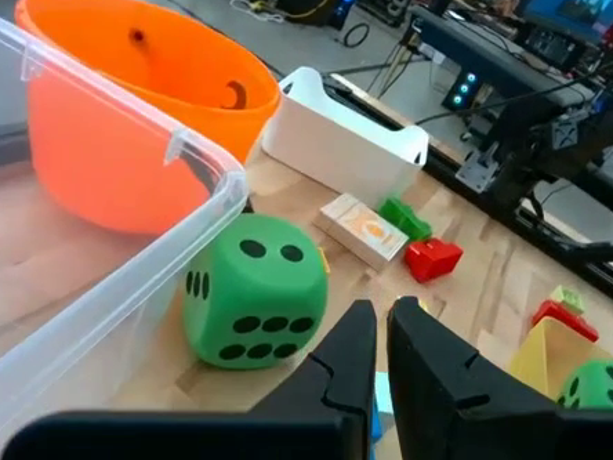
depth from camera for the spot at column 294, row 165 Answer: About 0.552 m.
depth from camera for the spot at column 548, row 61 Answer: About 1.237 m.
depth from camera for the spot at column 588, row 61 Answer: About 1.232 m.
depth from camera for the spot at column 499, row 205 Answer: About 0.686 m.
